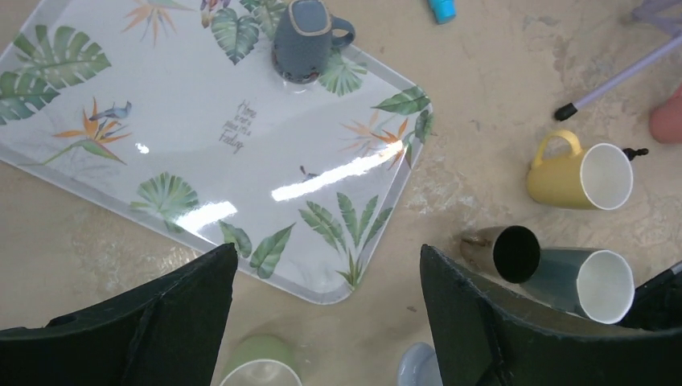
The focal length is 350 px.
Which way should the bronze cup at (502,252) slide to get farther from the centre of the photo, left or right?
right
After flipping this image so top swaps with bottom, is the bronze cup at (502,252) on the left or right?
right
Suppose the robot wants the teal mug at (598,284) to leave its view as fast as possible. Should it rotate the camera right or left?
left
